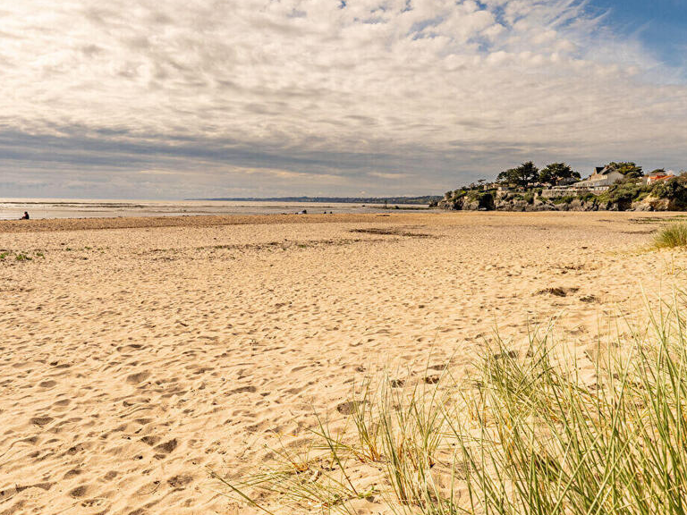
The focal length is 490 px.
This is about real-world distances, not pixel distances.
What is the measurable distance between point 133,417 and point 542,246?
1913 centimetres

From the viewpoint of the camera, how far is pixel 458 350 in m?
6.26

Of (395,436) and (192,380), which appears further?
(192,380)

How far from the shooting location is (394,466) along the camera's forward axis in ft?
10.9

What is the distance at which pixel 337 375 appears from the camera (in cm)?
571

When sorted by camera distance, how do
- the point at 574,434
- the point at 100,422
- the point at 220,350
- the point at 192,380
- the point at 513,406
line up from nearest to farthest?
1. the point at 574,434
2. the point at 513,406
3. the point at 100,422
4. the point at 192,380
5. the point at 220,350

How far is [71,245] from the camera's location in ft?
71.1

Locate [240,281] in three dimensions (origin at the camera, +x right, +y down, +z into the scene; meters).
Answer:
(-2.74, 0.66, 12.75)

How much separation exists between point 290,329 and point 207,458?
392 cm

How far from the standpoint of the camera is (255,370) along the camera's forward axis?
6030 millimetres

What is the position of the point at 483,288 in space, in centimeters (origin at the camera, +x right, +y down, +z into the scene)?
(293, 70, 1070)

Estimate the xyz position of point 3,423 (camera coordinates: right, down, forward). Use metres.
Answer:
(-3.44, 1.68, 4.60)

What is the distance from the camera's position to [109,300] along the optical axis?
33.5 feet

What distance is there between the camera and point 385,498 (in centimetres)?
295

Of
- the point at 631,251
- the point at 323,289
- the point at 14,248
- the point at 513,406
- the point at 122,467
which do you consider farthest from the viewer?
the point at 14,248

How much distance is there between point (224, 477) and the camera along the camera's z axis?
147 inches

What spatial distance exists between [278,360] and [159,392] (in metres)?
1.59

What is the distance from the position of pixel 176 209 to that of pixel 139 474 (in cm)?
7888

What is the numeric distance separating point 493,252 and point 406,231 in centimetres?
1315

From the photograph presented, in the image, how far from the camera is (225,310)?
9.33 metres

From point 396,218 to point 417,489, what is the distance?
1874 inches

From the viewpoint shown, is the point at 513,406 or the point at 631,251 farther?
the point at 631,251

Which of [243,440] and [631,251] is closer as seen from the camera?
[243,440]
